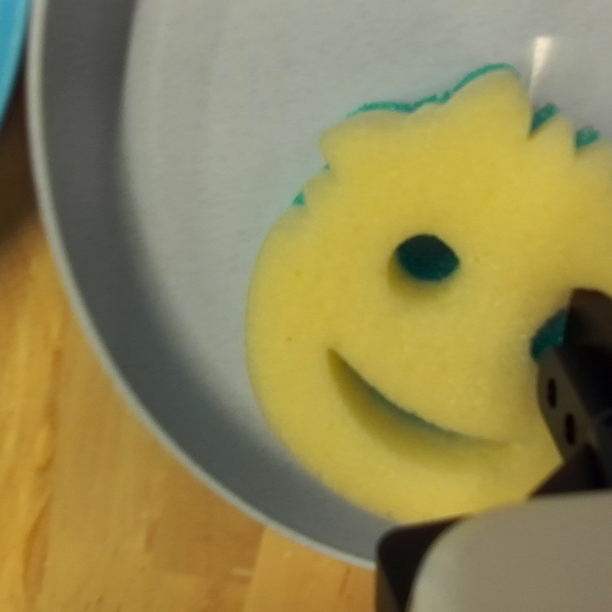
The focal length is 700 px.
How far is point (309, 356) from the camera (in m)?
0.160
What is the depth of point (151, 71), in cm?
16.8
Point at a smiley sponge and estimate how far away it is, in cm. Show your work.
Pixel: (471, 212)
Opposite edges: (321, 479), (561, 116)
Size in pixels = √((561 − 321)² + (479 − 116)²) = 435 px
Actual size ≈ 9.6 cm
Depth = focal length × actual size ÷ size in pixels = 700 × 9.6 ÷ 435 = 15.4 cm
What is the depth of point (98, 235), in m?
0.174
